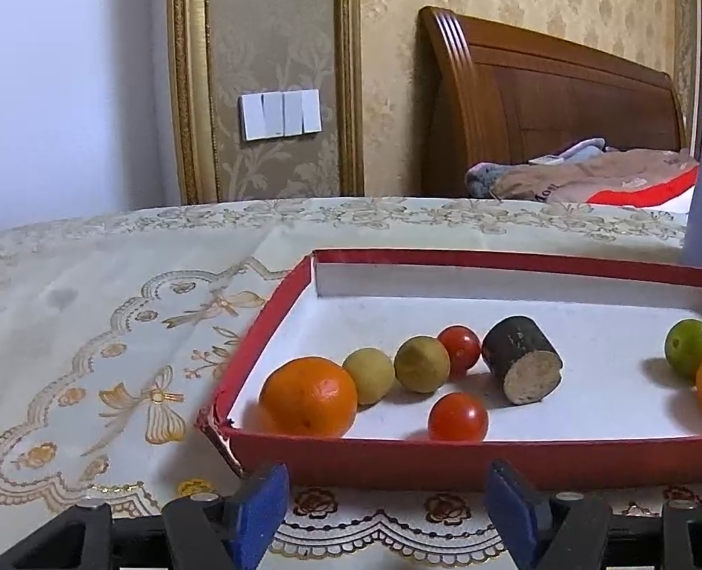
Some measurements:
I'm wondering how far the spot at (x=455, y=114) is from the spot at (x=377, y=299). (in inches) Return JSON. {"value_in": 38}
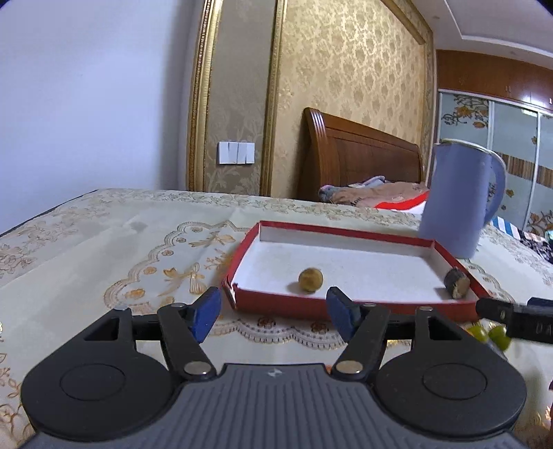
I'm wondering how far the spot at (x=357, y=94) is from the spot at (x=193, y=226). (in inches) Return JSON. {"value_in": 62}
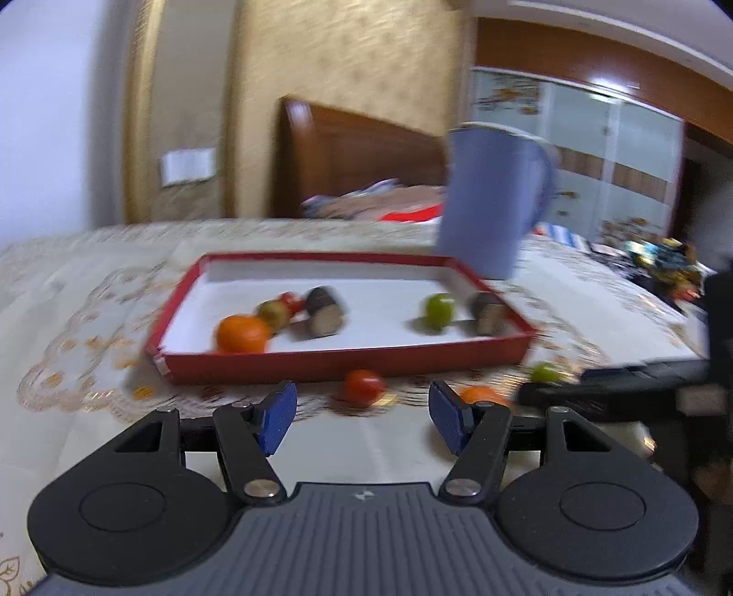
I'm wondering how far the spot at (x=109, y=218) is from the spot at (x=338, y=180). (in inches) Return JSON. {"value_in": 37}
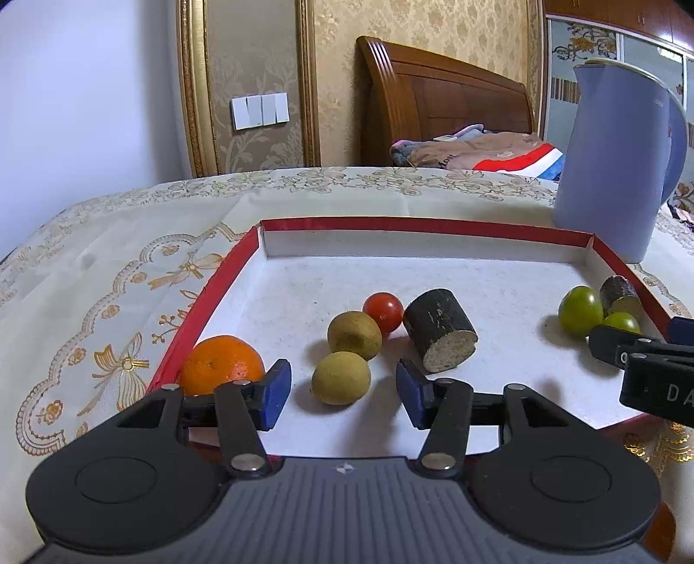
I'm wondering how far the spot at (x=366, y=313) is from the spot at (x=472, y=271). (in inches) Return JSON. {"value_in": 4}
